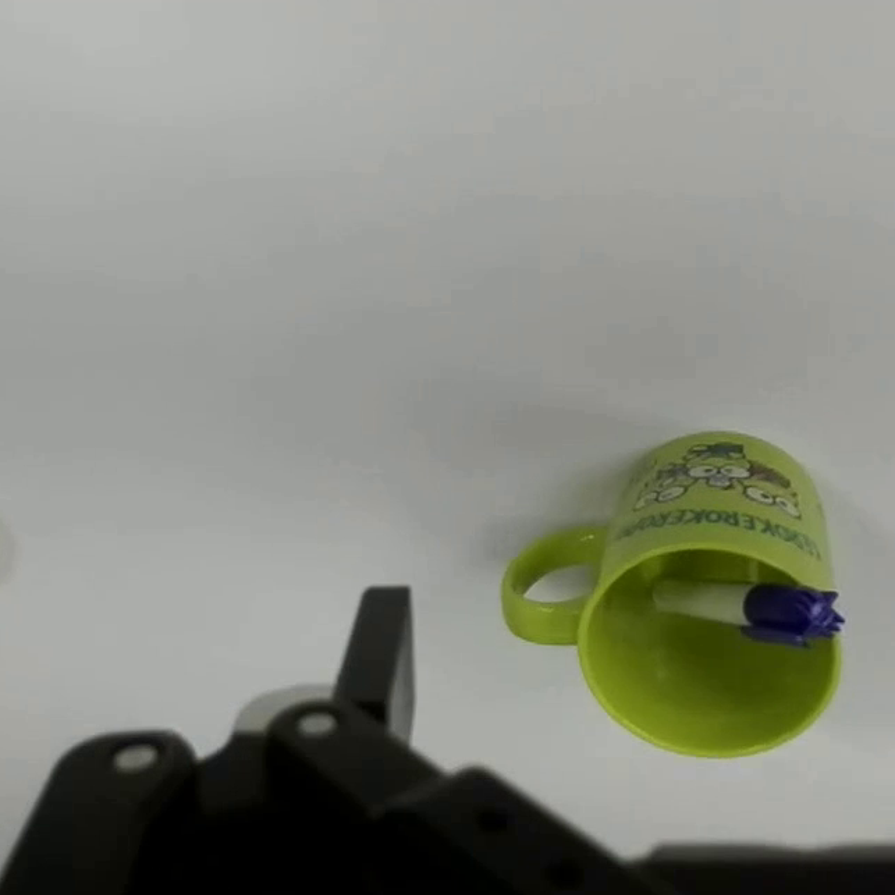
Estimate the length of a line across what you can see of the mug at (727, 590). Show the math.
True span ~ 10.8 cm
Edge pixels: (593, 696), (825, 515)
Span in pixels = sqrt((825 - 593)**2 + (696 - 515)**2) = 294 px
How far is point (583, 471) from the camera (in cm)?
42.8
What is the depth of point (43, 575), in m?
0.525
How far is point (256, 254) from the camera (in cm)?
41.5
